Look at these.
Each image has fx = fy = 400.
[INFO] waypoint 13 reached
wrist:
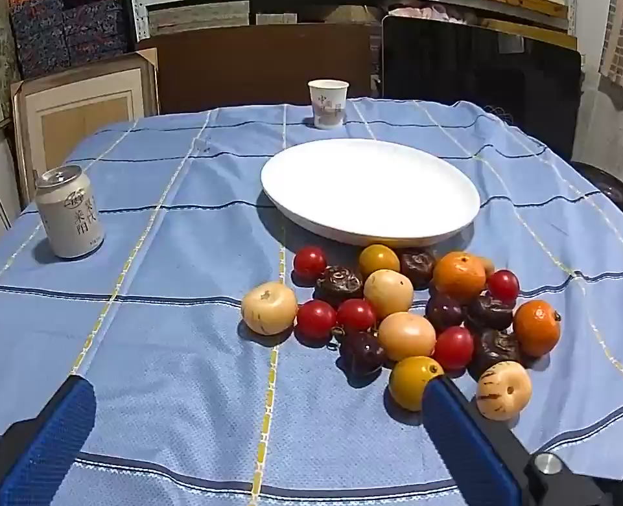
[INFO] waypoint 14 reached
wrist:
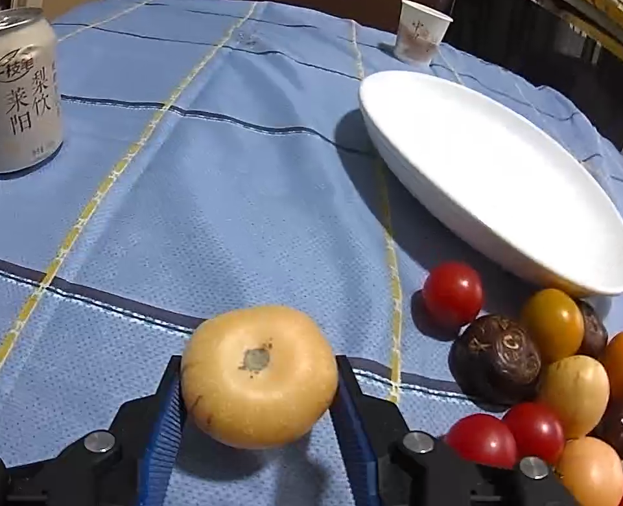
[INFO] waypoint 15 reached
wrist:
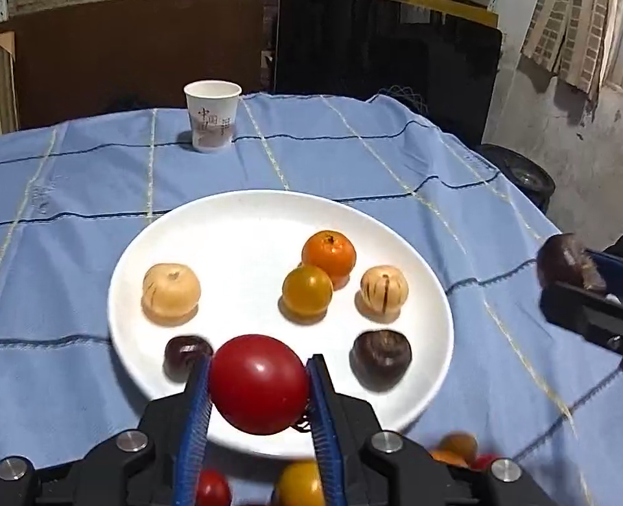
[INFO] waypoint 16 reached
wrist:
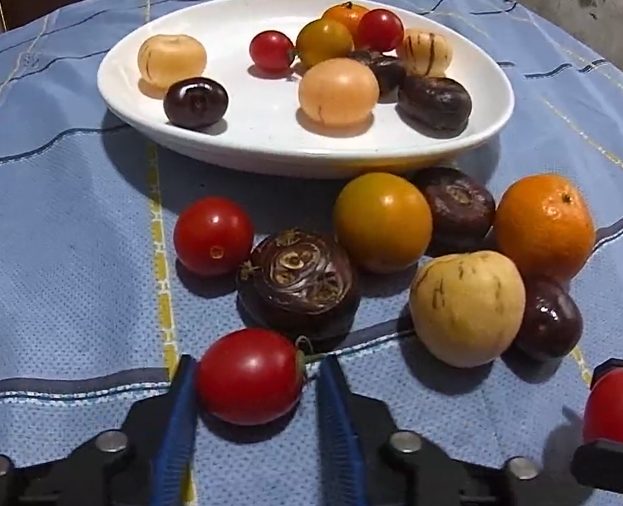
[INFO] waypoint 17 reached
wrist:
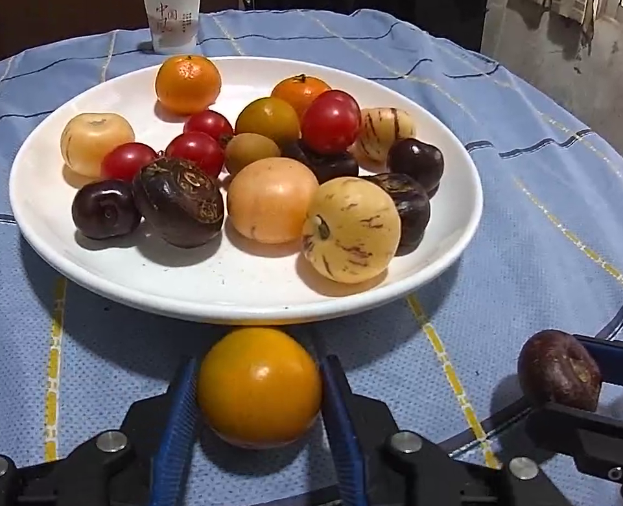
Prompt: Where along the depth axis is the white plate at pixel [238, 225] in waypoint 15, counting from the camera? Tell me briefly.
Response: I'd say 0.361 meters.

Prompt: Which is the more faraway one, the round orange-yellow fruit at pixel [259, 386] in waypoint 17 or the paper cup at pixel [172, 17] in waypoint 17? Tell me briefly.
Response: Farther: the paper cup

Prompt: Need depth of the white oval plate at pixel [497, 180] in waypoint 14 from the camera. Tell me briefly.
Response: Approximately 0.297 meters.

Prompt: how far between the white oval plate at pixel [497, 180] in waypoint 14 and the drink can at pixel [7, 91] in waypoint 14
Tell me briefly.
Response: Looks like 0.340 meters.

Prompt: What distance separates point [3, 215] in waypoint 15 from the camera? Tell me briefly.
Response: Around 0.347 meters.

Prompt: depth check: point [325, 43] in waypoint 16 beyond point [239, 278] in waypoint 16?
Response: yes

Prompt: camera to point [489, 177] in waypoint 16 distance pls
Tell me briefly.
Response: Close to 0.203 meters.

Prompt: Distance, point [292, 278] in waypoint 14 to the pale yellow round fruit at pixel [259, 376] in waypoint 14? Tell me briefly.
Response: Roughly 0.085 meters in a straight line.

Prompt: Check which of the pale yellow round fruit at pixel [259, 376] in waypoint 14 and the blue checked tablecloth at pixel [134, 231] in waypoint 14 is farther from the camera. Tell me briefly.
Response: the blue checked tablecloth

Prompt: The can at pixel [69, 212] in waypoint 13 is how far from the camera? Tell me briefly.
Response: Approximately 0.350 meters.

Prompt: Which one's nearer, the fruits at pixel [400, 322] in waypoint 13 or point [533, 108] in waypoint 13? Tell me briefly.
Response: The fruits at pixel [400, 322] in waypoint 13 is nearer.

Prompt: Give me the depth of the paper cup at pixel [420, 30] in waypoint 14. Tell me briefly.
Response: Depth: 0.454 meters.

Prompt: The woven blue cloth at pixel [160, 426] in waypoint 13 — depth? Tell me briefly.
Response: Roughly 0.230 meters.

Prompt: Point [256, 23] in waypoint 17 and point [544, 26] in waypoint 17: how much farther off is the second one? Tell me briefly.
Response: It's 0.685 meters farther away.

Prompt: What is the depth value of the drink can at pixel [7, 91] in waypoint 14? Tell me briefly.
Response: It's 0.147 meters away.

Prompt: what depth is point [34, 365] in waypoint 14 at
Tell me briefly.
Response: It's 0.118 meters away.

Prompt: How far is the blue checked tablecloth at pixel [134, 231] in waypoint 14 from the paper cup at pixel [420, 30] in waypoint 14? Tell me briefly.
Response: Around 0.459 meters.

